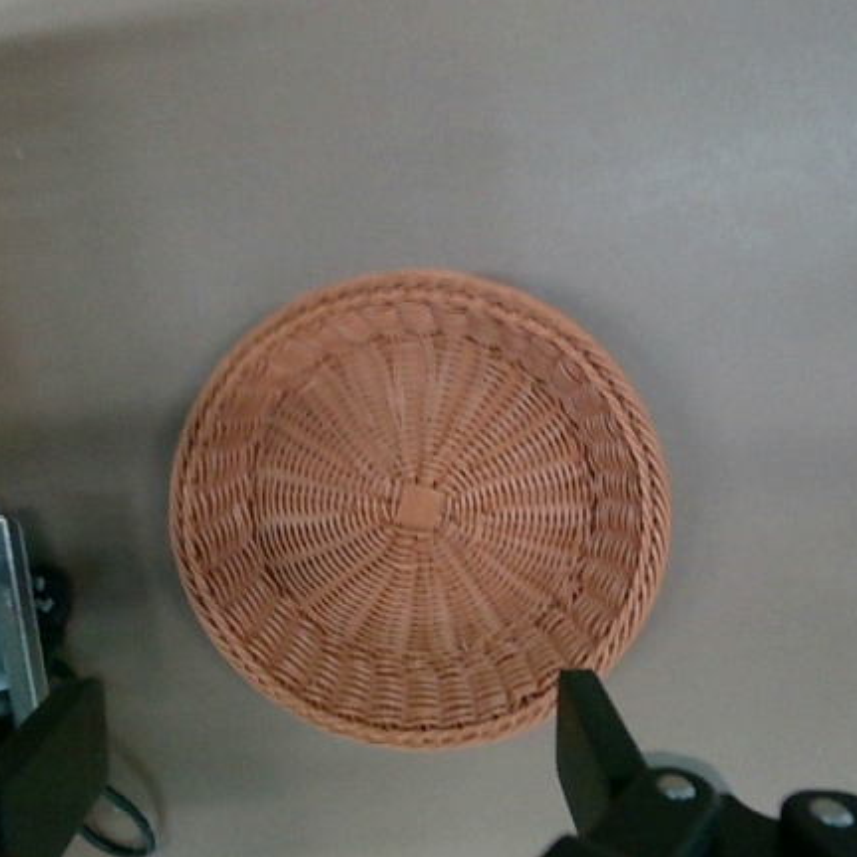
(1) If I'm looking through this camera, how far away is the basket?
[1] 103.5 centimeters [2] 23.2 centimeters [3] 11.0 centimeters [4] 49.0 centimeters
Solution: [4]
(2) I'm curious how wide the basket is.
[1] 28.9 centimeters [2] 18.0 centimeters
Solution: [1]
